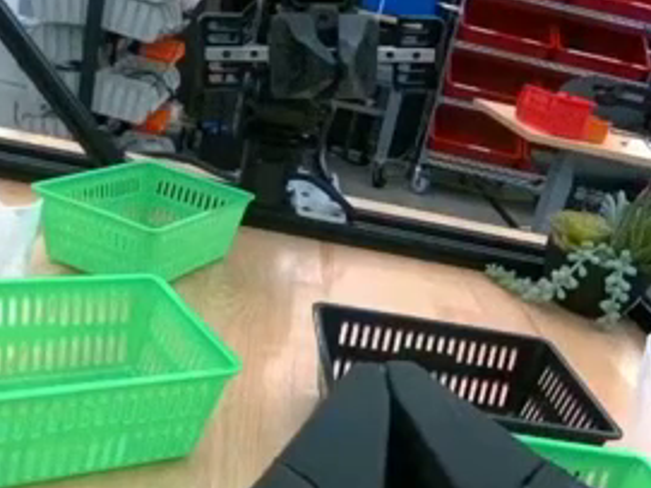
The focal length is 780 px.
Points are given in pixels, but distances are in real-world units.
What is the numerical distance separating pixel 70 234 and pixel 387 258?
314 mm

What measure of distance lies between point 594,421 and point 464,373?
3.65 inches

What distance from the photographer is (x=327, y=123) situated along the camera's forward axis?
75.7 centimetres

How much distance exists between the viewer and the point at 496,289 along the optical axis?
28.54 inches

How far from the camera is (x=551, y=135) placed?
8.467 ft

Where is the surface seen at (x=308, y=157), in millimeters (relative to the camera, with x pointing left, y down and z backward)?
(18, -85, -774)

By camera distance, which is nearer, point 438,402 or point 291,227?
point 438,402

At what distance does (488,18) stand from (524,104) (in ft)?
5.88

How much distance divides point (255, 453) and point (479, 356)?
161 mm

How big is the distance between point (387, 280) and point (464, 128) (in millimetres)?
4228

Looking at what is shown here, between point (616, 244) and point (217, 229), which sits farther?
point (616, 244)

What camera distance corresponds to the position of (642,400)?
1.498 ft

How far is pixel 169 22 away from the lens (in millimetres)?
2857

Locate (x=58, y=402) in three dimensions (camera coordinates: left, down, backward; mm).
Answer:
(111, 66, -319)

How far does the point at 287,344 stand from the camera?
0.53 m

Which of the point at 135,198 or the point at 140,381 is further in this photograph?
the point at 135,198

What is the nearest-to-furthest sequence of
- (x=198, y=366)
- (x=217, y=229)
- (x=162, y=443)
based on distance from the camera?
(x=162, y=443) < (x=198, y=366) < (x=217, y=229)

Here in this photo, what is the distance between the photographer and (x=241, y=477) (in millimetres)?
382

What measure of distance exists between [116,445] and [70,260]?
9.52 inches

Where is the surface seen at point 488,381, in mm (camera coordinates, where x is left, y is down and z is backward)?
(-102, 86, -489)

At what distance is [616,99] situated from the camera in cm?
332.0

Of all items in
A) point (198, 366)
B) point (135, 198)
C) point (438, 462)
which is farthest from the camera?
point (135, 198)

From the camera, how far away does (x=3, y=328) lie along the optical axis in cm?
40.1
